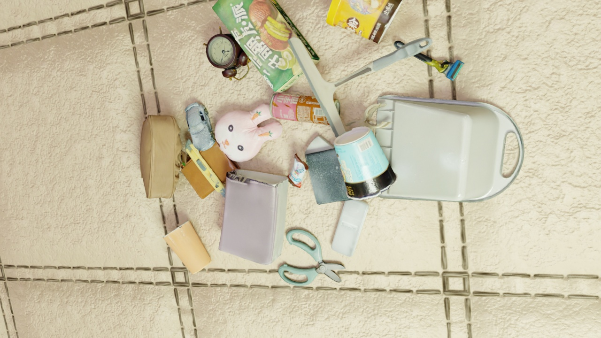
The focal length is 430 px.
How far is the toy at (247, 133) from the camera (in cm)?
100.3
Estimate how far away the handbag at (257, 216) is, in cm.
100.8
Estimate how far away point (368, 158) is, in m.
0.810
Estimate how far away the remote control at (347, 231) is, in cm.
97.6
